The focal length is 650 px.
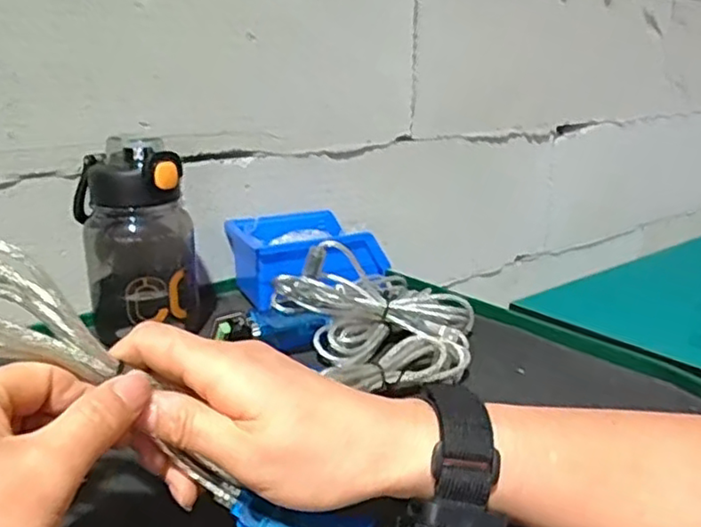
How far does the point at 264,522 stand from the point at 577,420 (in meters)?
0.145

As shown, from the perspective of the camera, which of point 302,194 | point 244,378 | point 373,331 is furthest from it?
point 302,194

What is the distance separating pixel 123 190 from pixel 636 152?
946 millimetres

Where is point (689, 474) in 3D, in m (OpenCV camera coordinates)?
(0.149, 0.093, 0.287)

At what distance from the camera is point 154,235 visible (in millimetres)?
535

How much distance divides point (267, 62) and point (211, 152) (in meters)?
0.111

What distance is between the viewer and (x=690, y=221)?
1.329 meters

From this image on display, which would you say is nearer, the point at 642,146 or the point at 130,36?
the point at 130,36

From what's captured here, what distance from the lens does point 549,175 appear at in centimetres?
100.7

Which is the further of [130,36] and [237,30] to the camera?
[237,30]

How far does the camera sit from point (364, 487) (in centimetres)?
25.7

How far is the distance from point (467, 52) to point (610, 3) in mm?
252

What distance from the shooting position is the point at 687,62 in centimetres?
120.9

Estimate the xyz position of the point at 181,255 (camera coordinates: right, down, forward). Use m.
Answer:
(-0.144, -0.007, 0.554)

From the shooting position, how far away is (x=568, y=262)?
1.079m

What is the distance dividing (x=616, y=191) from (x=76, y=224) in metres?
0.925

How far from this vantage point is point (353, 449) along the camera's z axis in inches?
10.06

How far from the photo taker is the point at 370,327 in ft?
1.759

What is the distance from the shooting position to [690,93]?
1.243 metres

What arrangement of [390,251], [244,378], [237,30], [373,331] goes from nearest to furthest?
[244,378] < [373,331] < [237,30] < [390,251]

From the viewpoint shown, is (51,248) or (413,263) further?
(413,263)

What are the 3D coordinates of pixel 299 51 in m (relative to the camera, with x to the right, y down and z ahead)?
(-0.054, -0.224, 0.687)

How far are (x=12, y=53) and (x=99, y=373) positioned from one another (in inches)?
14.76
